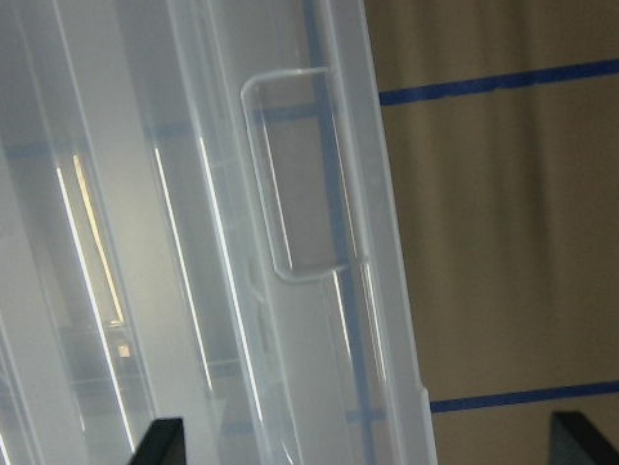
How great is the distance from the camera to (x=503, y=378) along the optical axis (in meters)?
0.466

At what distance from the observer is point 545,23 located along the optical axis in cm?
39.8

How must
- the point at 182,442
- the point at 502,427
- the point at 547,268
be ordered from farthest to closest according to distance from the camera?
the point at 502,427
the point at 547,268
the point at 182,442

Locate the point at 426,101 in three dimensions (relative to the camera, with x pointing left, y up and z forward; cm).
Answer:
(-8.2, 9.2, 41.4)

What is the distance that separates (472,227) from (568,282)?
0.084 metres

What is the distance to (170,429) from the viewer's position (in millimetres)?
139

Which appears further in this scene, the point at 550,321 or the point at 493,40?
the point at 550,321

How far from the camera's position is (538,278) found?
0.444 meters

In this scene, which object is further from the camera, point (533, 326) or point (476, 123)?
point (533, 326)

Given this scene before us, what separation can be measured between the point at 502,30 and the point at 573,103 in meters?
0.072

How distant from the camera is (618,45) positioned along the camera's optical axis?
0.400 metres

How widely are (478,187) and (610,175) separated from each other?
0.094 m

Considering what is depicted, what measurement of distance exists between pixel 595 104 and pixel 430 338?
0.206 meters

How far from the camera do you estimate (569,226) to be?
433 millimetres

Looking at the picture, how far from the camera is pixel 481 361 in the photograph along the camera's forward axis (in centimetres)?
46.3

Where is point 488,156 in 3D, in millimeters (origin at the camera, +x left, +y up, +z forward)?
(-127, 54, 422)

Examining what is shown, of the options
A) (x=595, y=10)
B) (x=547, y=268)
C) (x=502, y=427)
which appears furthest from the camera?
(x=502, y=427)

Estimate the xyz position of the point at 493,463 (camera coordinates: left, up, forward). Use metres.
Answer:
(-0.148, -0.185, 0.486)

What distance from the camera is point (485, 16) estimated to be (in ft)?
1.306

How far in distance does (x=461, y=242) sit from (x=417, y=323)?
0.232 ft

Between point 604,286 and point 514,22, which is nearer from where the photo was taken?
point 514,22

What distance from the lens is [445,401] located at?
47.4 cm

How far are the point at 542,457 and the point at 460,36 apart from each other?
33.5 centimetres
